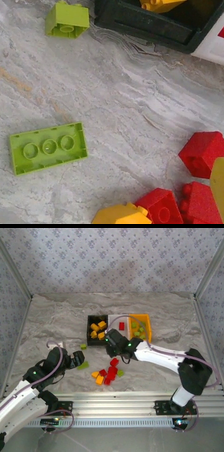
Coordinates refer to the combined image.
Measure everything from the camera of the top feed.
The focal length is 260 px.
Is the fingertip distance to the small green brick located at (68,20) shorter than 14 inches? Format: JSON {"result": true}
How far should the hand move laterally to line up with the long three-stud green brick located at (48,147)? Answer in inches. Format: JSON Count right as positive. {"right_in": -1.1}
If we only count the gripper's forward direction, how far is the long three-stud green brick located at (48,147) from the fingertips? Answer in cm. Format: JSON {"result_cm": 10.2}
